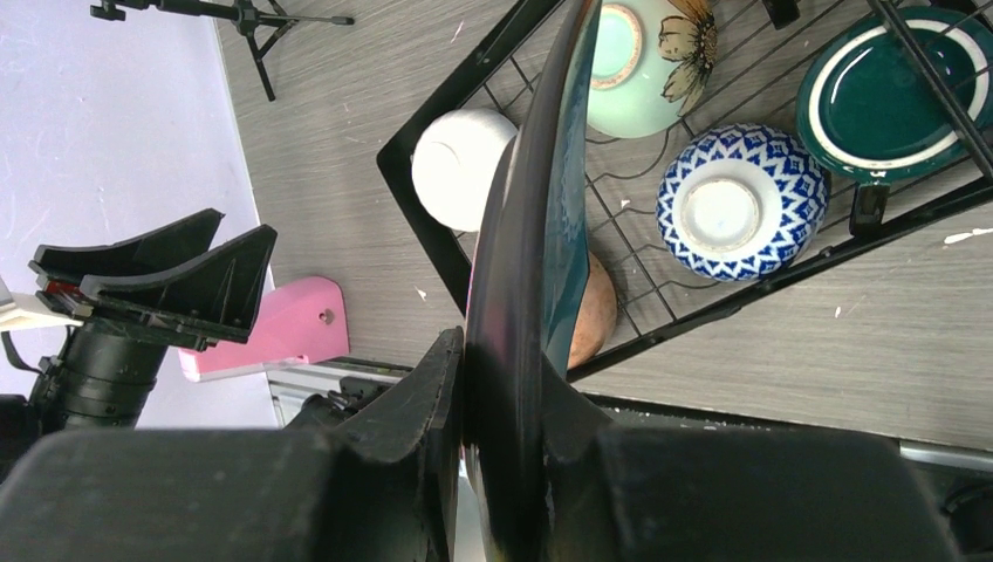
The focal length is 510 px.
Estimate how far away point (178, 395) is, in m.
0.760
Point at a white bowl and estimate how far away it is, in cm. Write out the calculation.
Location: (464, 141)
Edges: (435, 218), (477, 109)
Span in the image = √((477 − 435)² + (218 − 109)²) = 117 px
Actual span ≈ 10.4 cm
Distance = focal length × actual span ÷ span in the image = 510 × 10.4 ÷ 117 = 45.3 cm
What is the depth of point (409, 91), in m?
0.558
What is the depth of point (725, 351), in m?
0.433
